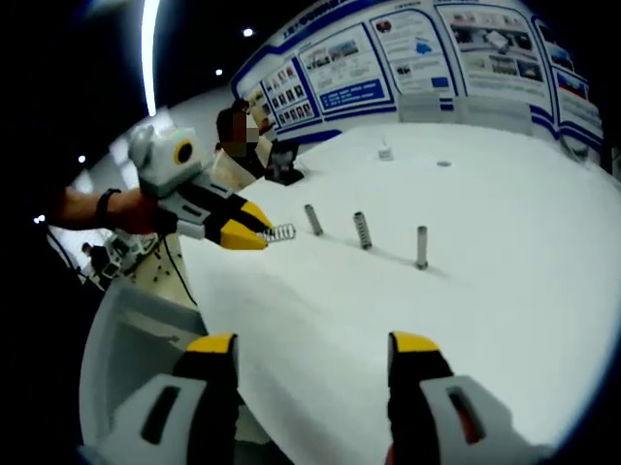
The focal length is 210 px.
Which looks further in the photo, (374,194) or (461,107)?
(461,107)

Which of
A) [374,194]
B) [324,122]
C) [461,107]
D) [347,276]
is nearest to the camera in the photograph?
[347,276]

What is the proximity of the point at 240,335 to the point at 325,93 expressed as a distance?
114.68 inches

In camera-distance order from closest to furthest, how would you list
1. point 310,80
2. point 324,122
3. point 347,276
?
point 347,276
point 310,80
point 324,122

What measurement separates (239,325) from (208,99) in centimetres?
511.9

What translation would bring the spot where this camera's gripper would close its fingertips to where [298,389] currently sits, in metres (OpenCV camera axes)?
(-0.019, 0.085, 0.034)

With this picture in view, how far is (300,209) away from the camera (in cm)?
45.3

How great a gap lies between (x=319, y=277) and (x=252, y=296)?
0.105 meters

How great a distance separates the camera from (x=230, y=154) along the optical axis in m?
0.926

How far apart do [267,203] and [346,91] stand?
2.335m

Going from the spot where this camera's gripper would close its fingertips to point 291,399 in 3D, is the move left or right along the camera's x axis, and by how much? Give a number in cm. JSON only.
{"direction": "left", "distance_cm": 2.5}

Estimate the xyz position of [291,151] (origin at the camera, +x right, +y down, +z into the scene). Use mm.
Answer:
(-69, -278, 595)

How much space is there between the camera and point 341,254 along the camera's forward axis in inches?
11.57

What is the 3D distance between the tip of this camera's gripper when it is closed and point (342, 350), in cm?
7.9

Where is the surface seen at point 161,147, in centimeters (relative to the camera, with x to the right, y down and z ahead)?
(-14.3, -8.7, 13.8)

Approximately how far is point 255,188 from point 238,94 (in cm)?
439.3

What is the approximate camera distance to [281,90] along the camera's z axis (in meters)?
2.662

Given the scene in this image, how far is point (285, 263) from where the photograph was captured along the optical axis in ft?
1.060

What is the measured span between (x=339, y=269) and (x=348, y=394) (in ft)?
0.535

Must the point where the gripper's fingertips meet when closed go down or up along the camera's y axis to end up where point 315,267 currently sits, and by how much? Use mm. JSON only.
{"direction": "up", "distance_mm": 22}

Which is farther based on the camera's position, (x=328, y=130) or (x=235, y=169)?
(x=328, y=130)

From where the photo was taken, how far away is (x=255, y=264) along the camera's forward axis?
0.347 metres

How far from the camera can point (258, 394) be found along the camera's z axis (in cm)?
16.3

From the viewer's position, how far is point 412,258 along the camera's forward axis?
9.44 inches

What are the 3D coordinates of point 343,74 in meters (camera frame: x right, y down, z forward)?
(0.358, -2.012, 1.843)

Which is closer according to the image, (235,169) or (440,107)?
(235,169)

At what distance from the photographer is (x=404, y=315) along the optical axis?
7.35 inches
